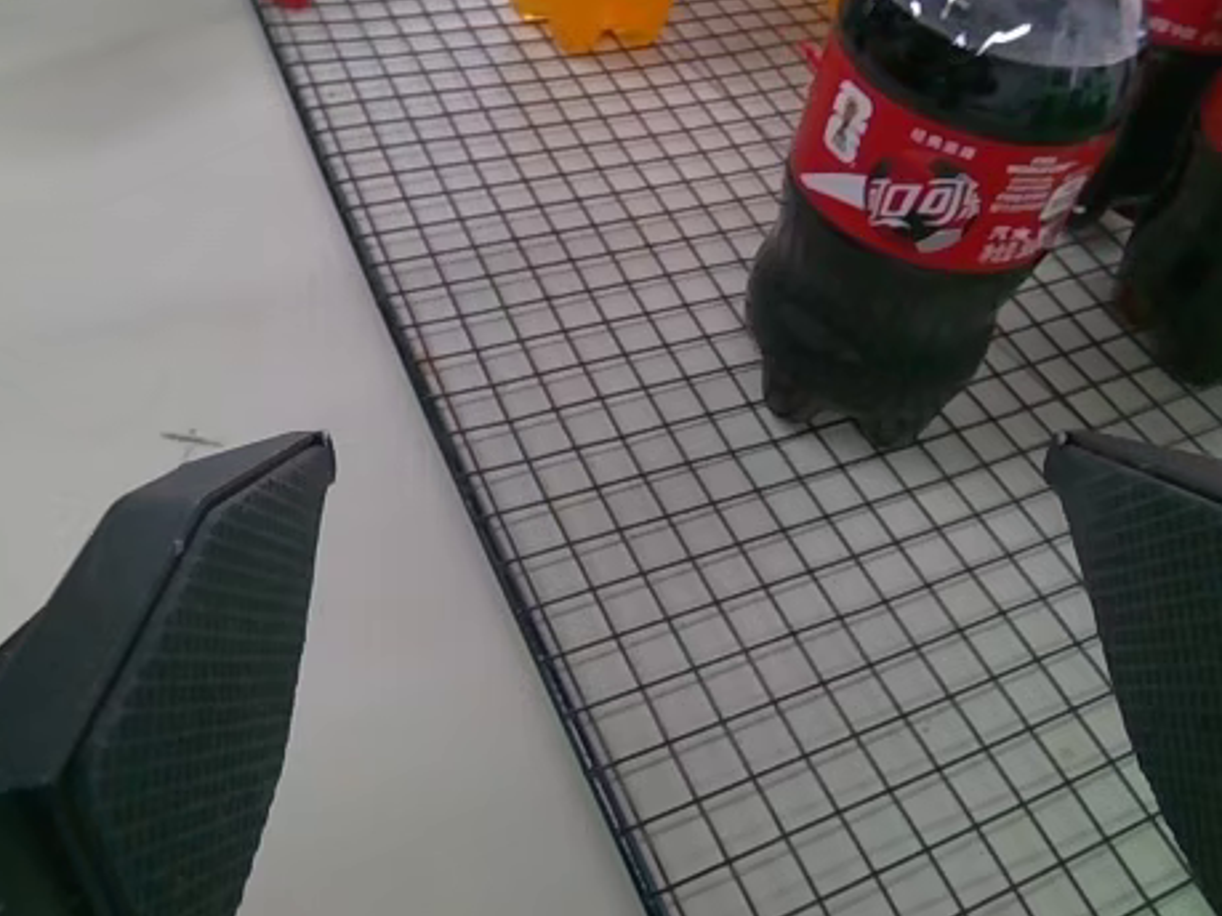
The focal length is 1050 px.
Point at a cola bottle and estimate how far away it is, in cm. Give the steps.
Position in the image: (938, 166)
Edge pixels: (827, 43), (1114, 133)
Size in pixels = sqrt((1114 - 827)^2 + (133 - 43)^2) = 301 px
True size ≈ 6.2 cm
Distance = focal length * true size / size in pixels = 1050 * 6.2 / 301 = 21.6 cm
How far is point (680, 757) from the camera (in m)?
0.212
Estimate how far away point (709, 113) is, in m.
0.361
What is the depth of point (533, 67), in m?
0.370
